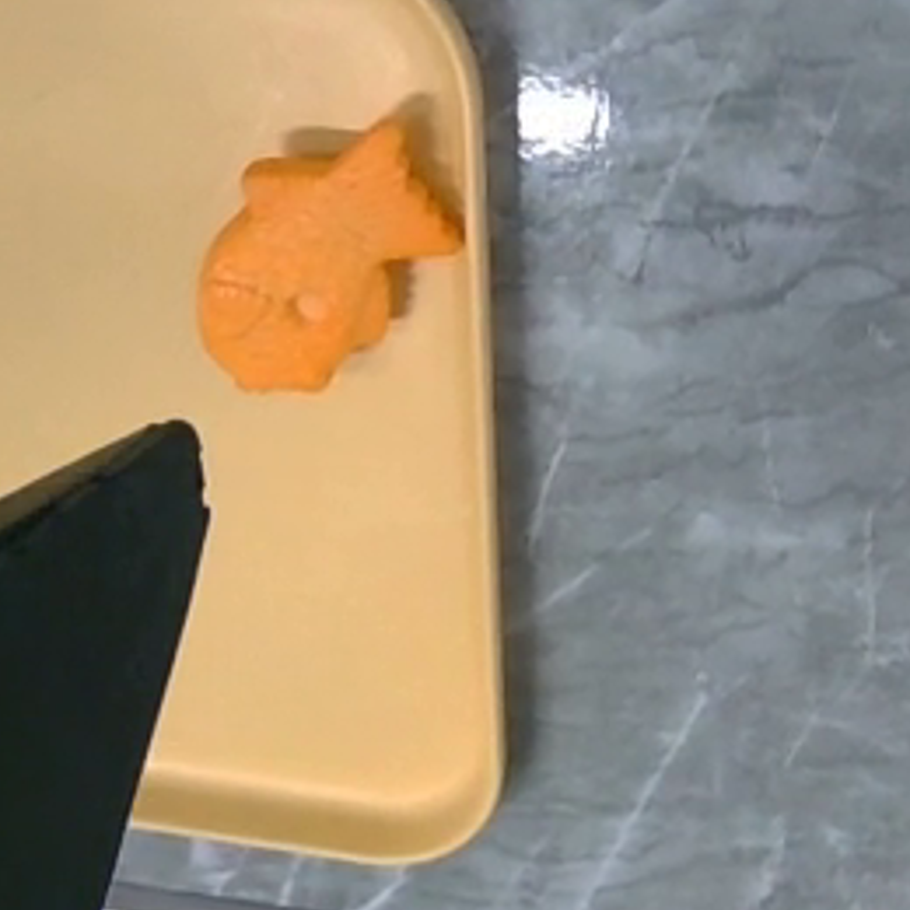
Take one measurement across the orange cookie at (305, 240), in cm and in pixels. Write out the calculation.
True span: about 3.8 cm
Endpoints: (245, 180), (386, 321)
Span in the image = sqrt((386 - 245)^2 + (321 - 180)^2) = 199 px
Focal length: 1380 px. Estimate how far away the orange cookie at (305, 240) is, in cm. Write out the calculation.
Depth = focal length * true span / span in the image = 1380 * 3.8 / 199 = 26.4 cm
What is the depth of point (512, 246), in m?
0.271
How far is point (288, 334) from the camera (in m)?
0.265
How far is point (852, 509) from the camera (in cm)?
28.2
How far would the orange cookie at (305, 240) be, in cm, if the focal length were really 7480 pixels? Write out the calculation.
Depth = focal length * true span / span in the image = 7480 * 3.8 / 199 = 142.8 cm
